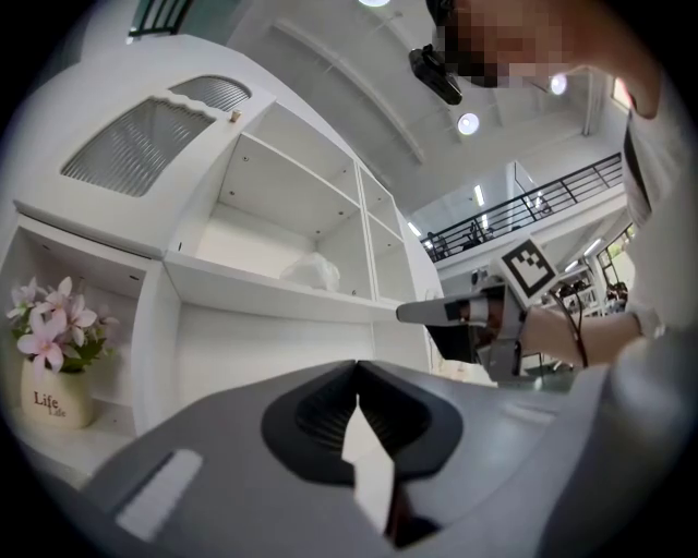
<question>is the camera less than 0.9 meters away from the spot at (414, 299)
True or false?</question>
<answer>True</answer>
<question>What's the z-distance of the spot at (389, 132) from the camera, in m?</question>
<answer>The camera is 3.489 meters from the spot at (389, 132).</answer>
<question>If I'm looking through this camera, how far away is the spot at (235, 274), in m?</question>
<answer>Roughly 0.192 meters.</answer>
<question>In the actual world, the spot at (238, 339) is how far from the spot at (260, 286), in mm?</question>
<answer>It's about 237 millimeters.</answer>
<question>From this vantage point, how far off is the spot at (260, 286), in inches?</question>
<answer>Roughly 8.8 inches from the viewpoint.</answer>
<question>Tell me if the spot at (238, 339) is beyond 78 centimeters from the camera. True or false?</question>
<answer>False</answer>
